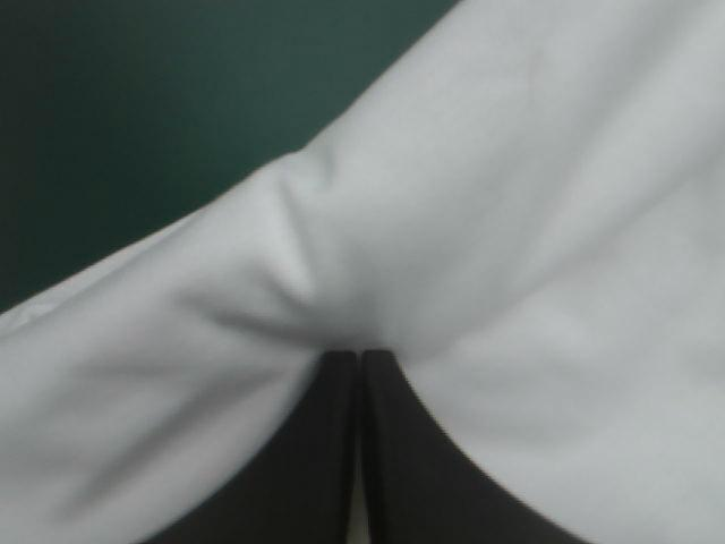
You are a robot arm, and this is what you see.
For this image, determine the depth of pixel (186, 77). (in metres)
About 0.12 meters.

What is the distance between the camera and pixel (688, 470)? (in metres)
About 0.12 meters.

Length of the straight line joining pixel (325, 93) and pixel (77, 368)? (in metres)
About 0.07 meters.

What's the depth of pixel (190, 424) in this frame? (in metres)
About 0.11 meters.

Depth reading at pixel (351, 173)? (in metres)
About 0.11 meters.

